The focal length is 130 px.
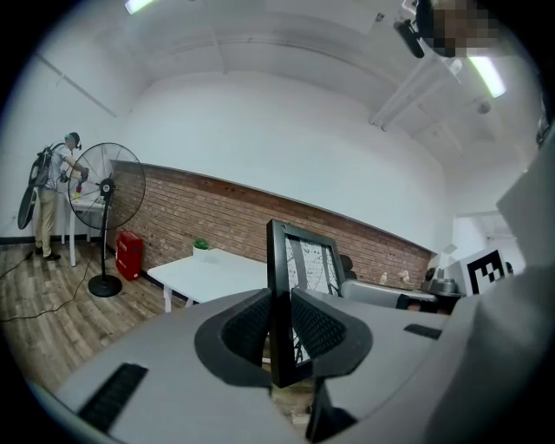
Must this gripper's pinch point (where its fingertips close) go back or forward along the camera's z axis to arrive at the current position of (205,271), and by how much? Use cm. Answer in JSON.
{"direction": "forward", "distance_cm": 60.2}

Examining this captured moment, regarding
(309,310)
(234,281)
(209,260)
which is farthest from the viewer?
(209,260)

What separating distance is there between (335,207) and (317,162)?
1.554 ft

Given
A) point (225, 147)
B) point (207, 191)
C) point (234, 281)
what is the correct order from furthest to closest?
point (207, 191)
point (225, 147)
point (234, 281)

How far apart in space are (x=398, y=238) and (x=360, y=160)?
112.1 cm

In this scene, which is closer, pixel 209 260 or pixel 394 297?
pixel 394 297

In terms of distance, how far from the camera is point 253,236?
127.5 centimetres

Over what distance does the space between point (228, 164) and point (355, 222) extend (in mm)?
1460

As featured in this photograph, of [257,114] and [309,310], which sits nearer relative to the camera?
[309,310]

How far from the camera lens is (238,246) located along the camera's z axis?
126.2 centimetres

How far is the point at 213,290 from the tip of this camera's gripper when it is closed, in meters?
0.625

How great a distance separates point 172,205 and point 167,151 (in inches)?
25.20

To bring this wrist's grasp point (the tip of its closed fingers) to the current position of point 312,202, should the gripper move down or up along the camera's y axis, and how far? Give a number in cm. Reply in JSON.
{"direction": "up", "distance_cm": 25.0}

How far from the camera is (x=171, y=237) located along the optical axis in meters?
1.229

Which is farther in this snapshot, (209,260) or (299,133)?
(299,133)

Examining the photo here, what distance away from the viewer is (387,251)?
1352 millimetres

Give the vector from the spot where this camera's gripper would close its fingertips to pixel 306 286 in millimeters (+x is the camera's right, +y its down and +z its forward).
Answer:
(19, 11, 15)

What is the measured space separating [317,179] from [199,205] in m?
1.231

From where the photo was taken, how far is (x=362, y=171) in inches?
47.85

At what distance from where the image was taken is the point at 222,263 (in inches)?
36.70

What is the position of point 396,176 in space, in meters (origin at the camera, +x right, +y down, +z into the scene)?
(1.436, -0.583, 1.246)

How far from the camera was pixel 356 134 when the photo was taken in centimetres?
122.7

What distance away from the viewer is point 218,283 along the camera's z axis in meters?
0.647

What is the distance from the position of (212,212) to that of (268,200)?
0.597 m

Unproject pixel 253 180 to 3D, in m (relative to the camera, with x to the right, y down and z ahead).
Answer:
(-0.241, -0.395, 1.158)

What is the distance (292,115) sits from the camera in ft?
3.920

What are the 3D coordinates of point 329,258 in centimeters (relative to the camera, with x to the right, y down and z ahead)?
(6.0, 4.3, 15.3)
